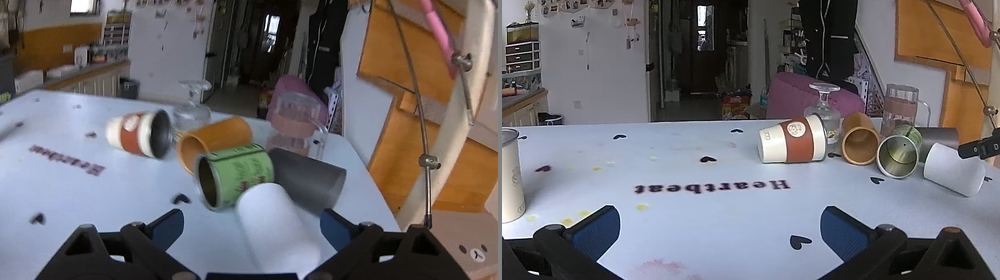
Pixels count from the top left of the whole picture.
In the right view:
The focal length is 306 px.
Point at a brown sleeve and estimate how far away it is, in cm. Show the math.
Pixel: (792, 145)
Opposite edges: (785, 142), (812, 138)
Span in the image = √((812 − 785)² + (142 − 138)²) = 27 px
True span ≈ 4.3 cm
Depth = focal length × true span ÷ span in the image = 306 × 4.3 ÷ 27 = 48.7 cm
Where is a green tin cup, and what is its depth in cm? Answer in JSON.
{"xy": [899, 152], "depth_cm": 43.9}
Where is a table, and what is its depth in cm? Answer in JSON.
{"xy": [679, 166], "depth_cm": 47.6}
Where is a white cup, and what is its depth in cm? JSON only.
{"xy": [953, 169], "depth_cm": 35.5}
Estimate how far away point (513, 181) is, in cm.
29.6
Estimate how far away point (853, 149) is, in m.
0.499
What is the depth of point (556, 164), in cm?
47.0
